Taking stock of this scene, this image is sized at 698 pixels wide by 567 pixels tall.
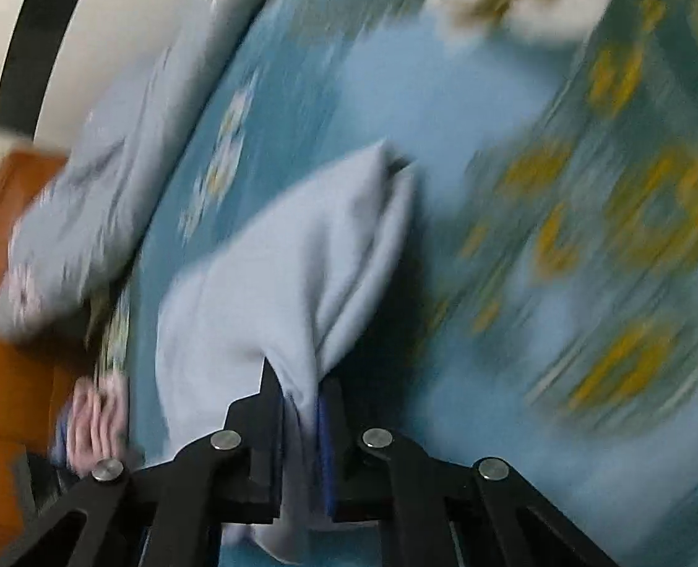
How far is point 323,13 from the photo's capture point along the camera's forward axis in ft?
0.918

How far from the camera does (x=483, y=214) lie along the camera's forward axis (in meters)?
0.133

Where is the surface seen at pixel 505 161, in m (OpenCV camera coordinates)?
(0.059, -0.044, 0.128)

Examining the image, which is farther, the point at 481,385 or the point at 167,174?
the point at 167,174

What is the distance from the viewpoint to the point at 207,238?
1.227 ft

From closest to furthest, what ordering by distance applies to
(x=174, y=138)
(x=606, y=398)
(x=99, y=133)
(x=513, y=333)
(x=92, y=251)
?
1. (x=606, y=398)
2. (x=513, y=333)
3. (x=174, y=138)
4. (x=92, y=251)
5. (x=99, y=133)

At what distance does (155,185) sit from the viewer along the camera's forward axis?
590mm

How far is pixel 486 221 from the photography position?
131 millimetres

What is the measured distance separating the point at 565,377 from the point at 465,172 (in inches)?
3.36

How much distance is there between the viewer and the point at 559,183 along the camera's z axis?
0.362 ft

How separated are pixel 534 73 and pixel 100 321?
1.048 metres

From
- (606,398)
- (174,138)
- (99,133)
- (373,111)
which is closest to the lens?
(606,398)

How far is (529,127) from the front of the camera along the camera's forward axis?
0.121 m

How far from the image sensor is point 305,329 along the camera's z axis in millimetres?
113

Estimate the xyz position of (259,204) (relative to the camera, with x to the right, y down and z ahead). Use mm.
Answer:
(-70, -63, 289)

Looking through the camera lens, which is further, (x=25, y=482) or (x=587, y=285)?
(x=25, y=482)

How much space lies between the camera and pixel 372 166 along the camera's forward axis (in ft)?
0.470

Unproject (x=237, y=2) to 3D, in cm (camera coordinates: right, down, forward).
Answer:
(-14.6, -40.8, 42.0)

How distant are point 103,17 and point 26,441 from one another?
1.685 m

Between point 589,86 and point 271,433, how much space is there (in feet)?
0.486

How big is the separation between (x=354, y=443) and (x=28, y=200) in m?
1.592

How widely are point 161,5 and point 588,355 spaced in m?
1.853

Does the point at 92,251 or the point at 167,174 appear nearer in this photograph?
the point at 167,174
